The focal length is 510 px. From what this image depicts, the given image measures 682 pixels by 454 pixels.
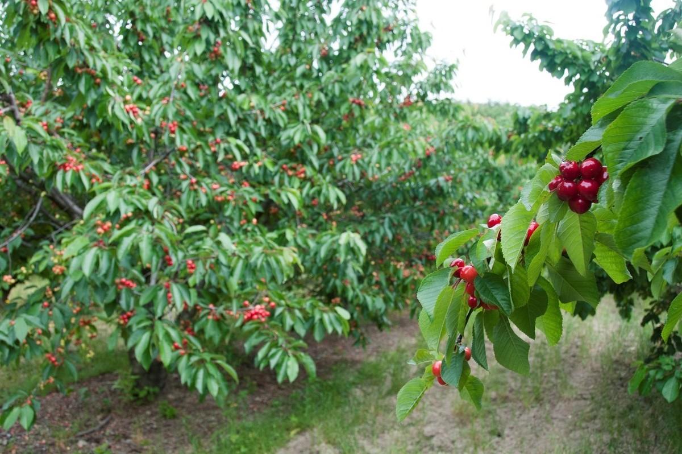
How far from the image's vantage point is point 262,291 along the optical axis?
10.8ft

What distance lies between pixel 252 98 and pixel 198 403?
3184 millimetres

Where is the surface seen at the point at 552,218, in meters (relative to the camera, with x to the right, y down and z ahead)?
(0.28, -0.01, 0.67)

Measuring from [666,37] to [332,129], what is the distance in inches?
102

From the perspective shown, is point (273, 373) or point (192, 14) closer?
point (192, 14)

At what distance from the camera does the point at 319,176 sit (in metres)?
3.89

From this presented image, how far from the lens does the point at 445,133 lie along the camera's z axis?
4684 mm

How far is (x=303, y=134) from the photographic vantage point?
3.67m

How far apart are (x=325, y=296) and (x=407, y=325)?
3.11 metres

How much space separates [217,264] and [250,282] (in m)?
0.35

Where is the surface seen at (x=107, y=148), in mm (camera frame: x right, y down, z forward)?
(-2019, -681, 4371)

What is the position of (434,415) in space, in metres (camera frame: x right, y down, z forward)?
(0.84, 1.69, 4.53)

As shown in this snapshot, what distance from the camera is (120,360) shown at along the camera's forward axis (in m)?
6.22

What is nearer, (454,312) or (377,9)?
(454,312)

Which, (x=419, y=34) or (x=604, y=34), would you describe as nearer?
(x=604, y=34)

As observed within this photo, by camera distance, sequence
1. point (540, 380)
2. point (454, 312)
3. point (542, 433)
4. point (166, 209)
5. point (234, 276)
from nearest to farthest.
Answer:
1. point (454, 312)
2. point (234, 276)
3. point (166, 209)
4. point (542, 433)
5. point (540, 380)

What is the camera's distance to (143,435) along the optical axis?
4.42 metres

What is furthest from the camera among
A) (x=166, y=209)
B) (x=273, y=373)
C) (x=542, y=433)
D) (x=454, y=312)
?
(x=273, y=373)

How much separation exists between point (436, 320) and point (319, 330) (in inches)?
105

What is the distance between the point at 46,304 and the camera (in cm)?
301

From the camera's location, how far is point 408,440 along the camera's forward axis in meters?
4.11

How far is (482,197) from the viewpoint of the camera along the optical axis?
5.80 meters

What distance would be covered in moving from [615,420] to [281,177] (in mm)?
3150
